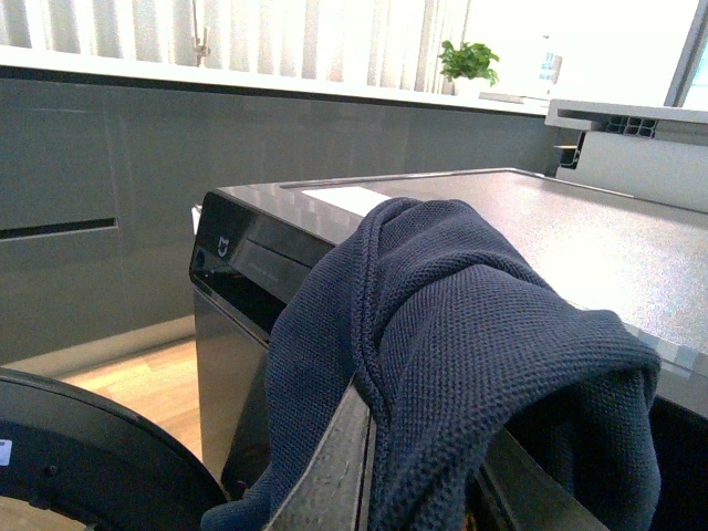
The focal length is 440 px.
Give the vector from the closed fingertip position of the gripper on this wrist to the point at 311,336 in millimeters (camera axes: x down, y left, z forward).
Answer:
(-6, 19, 11)

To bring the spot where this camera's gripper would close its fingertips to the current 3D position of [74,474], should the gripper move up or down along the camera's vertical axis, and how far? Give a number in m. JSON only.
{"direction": "down", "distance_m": 0.154}

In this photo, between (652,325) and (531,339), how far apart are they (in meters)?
0.20

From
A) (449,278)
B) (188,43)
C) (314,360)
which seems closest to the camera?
(449,278)

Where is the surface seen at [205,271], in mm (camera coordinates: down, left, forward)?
(1, 134, 395)

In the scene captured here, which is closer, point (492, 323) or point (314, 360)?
point (492, 323)

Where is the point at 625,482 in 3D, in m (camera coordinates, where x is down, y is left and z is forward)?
(0.039, -0.050, 0.080)

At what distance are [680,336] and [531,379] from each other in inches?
8.03

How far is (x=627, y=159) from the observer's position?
0.65 meters

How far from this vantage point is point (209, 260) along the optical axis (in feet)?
1.28

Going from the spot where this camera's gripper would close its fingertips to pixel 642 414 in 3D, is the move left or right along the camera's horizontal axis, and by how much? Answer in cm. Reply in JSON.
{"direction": "right", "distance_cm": 4.3}

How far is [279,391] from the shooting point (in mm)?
113

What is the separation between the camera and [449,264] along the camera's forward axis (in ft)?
0.29

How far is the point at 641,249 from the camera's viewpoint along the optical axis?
1.186 feet

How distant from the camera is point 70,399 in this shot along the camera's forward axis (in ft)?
1.30

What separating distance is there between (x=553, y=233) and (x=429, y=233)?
31.2 cm

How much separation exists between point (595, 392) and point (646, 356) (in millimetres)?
10

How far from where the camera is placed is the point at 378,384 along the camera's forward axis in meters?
0.08

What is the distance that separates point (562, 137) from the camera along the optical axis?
0.73 metres

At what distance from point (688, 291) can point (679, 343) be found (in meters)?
0.09

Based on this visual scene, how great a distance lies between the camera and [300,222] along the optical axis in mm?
319

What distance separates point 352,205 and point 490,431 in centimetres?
34.5

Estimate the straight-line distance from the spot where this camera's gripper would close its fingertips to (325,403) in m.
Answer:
0.02

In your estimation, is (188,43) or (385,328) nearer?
(385,328)

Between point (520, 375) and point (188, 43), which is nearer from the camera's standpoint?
point (520, 375)

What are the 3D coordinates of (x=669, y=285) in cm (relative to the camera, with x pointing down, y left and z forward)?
(1.0, -20.5, 28.3)

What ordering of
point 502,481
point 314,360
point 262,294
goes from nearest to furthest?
point 502,481 → point 314,360 → point 262,294
